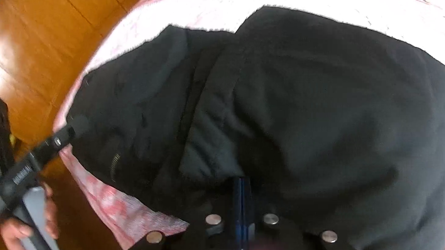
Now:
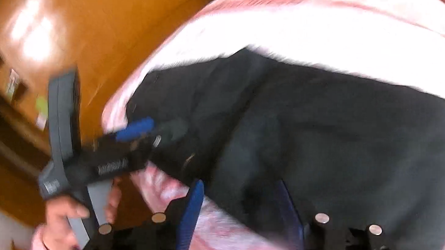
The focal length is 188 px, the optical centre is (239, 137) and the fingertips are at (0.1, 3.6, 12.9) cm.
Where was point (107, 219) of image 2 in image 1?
[50, 235]
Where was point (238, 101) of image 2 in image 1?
[162, 85]
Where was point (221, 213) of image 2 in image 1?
[157, 215]
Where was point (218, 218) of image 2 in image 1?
[153, 221]
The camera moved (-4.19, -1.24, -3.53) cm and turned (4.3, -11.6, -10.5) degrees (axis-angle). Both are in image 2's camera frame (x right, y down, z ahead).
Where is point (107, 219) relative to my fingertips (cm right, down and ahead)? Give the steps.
Same point in image 1: (50, 235)
Lens distortion: too large to triangulate
Depth by eye ≈ 14.0 cm
Right of the camera ≈ -13.2 cm
Down from the camera ≈ 8.3 cm
From the fingertips = (right, down, depth) - fingertips = (-13.2, 8.3, 14.0) - (0.1, 3.6, 12.9) = (-13.3, 4.7, 1.1) cm
Is that point where the fingertips would close? no
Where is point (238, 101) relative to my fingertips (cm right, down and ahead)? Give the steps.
Same point in image 1: (162, 85)
Lens distortion: too large to triangulate
Depth by eye ≈ 27.6 cm
Right of the camera = (x - centre x) × depth / focal length = (238 - 239) × 27.6 / 188 = -0.1 cm
Down from the camera = (y - centre y) × depth / focal length = (101 - 137) × 27.6 / 188 = -5.3 cm
From the fingertips = (right, down, depth) - fingertips = (-0.1, -5.3, 27.6) - (0.1, 3.6, 12.9) = (-0.2, -8.9, 14.7) cm
Is that point where the fingertips would close? no
